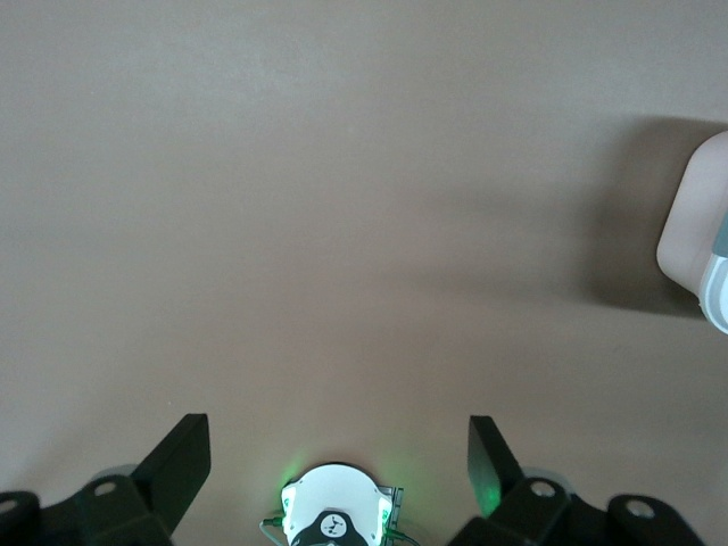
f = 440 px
[INFO] sensor-to-point (81, 51) distance: 0.540 meters
[INFO] line length point (668, 220) to point (35, 420): 0.994 meters
[INFO] viewer distance to point (140, 515): 0.091 meters
[INFO] point (140, 515) to point (304, 371) straight line: 0.582 meters
[INFO] depth at point (35, 420): 0.715 meters
[INFO] 3D dist point (81, 51) to point (662, 386): 0.907 meters
[INFO] camera-to-point (47, 469) distance: 0.745 meters
